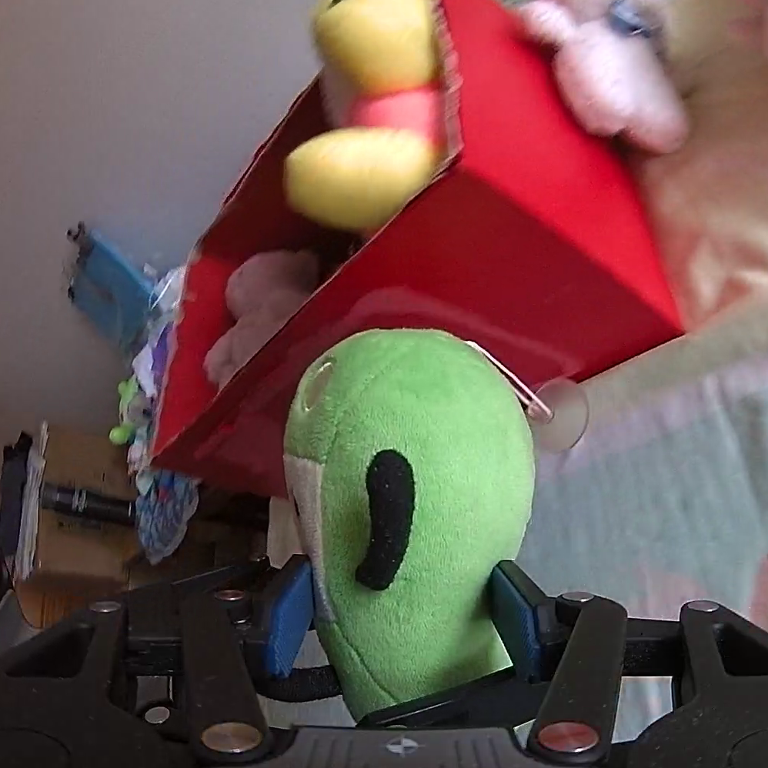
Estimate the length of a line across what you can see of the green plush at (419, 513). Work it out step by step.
Actual size ≈ 5.6 cm
Opposite edges: (301, 537), (532, 491)
Size in the image = √((532 - 301)² + (537 - 491)²) = 236 px
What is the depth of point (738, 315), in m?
0.191
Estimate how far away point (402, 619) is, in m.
0.122
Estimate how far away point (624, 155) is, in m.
0.251
